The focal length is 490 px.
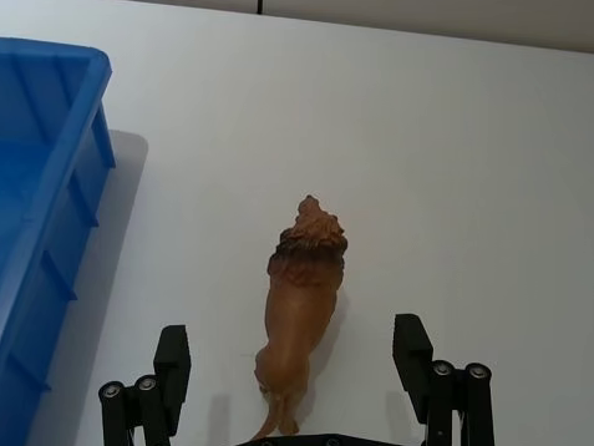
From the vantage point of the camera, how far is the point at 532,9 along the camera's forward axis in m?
0.419

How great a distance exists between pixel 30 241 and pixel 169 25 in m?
0.271

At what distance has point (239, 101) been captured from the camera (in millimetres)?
356

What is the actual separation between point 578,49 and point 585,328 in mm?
288

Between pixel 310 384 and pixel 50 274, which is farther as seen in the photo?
pixel 310 384

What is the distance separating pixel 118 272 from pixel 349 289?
126mm

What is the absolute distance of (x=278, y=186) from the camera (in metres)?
0.314

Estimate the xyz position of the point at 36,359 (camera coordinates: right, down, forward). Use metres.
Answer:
(-0.115, 0.060, 0.211)

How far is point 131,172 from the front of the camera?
0.305 meters

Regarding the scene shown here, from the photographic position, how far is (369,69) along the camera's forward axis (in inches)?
15.33

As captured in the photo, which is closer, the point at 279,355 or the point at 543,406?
the point at 279,355

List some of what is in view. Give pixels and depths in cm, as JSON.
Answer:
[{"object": "desk", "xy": [528, 161], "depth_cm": 34.9}]

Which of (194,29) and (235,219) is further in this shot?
(194,29)

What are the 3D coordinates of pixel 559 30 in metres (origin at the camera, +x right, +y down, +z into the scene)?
(0.231, -0.169, 0.434)

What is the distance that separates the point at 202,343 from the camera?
24.5cm

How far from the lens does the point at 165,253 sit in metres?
0.273

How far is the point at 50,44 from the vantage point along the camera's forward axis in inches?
10.31

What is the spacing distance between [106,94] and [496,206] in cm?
28.0
